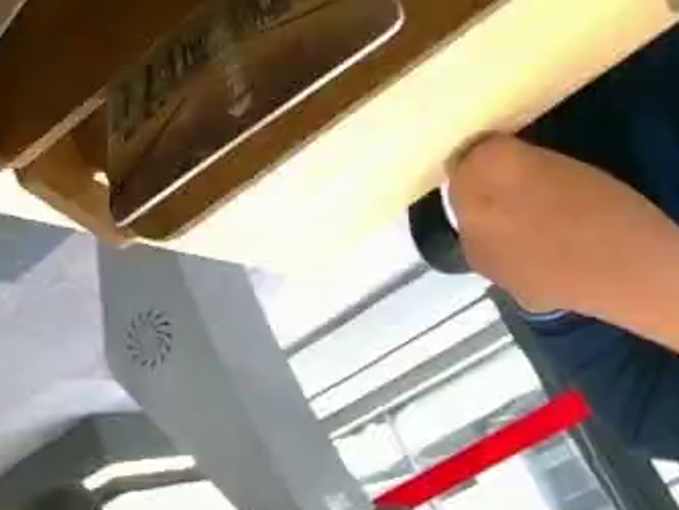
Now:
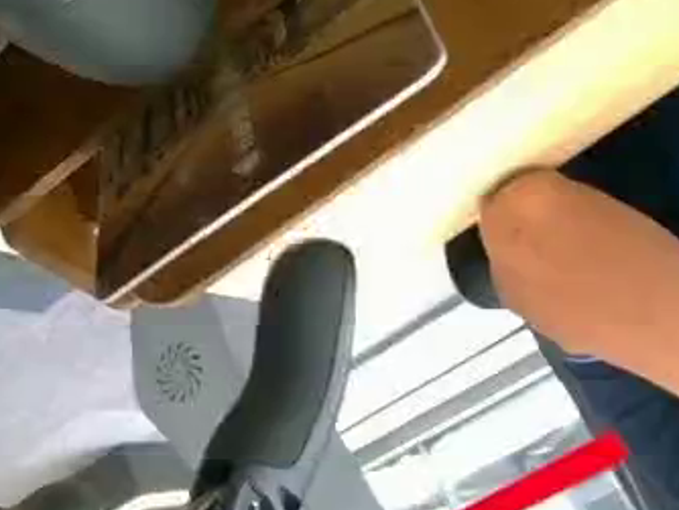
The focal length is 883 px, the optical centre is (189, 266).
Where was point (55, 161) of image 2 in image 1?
[68, 109]
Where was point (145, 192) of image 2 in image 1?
[149, 134]
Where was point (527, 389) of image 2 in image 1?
[488, 357]
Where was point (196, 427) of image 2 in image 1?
[167, 393]
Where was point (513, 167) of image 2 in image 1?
[473, 133]
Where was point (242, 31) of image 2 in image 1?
out of view
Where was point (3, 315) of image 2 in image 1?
out of view
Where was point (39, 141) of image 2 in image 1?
[51, 93]
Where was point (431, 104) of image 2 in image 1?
[394, 62]
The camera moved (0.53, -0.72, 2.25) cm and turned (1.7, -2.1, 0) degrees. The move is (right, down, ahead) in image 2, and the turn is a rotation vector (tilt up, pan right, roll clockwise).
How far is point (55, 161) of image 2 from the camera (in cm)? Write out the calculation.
Same point in image 1: (68, 109)
Lens distortion: small
With the camera's turn undone = (68, 109) rotated by (-1.7, 2.1, 0) degrees = (101, 137)
Parallax in x = 101 − 55 = 46 px
Pixels from centre = 101 − 189 = -88 px
Depth = (focal length × move right − pixels from centre × move ahead) ÷ parallax = (883 × 0.53 − (-88) × 2.25) ÷ 46 = (467.99 − (-198)) ÷ 46 = 665.99 ÷ 46 = 14.5 cm
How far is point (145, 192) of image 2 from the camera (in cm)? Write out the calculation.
Same point in image 1: (149, 134)
Lens distortion: small
With the camera's turn undone = (149, 134) rotated by (-1.7, 2.1, 0) degrees = (181, 161)
Parallax in x = 181 − 145 = 36 px
Pixels from centre = 181 − 189 = -8 px
Depth = (focal length × move right − pixels from centre × move ahead) ÷ parallax = (883 × 0.53 − (-8) × 2.25) ÷ 36 = (467.99 − (-18)) ÷ 36 = 485.99 ÷ 36 = 13.5 cm
